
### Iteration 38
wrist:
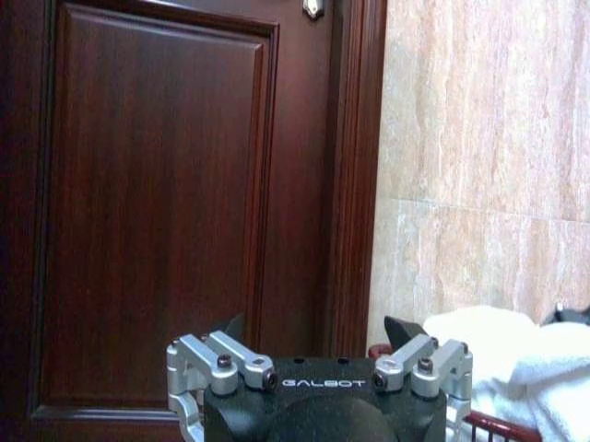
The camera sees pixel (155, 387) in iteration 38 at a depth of sixty centimetres.

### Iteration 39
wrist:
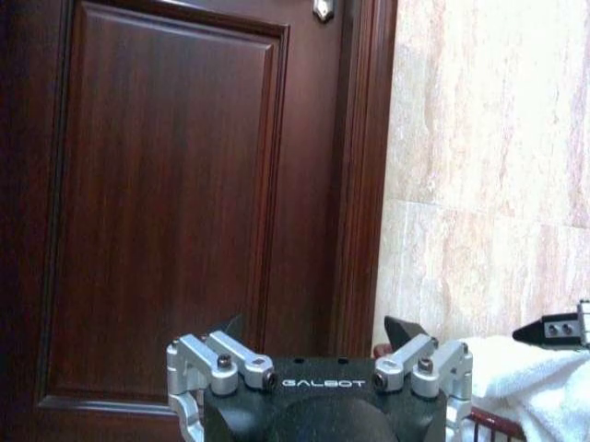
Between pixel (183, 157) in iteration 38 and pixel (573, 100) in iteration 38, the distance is eighty-one centimetres.
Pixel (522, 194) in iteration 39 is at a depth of sixty centimetres.
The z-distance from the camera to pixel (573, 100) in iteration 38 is sixty-two centimetres.
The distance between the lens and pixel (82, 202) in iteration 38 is fifty-eight centimetres.
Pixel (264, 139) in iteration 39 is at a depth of sixty-three centimetres.
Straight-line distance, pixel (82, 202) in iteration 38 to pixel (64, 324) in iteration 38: eighteen centimetres.
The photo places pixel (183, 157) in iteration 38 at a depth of sixty-one centimetres.
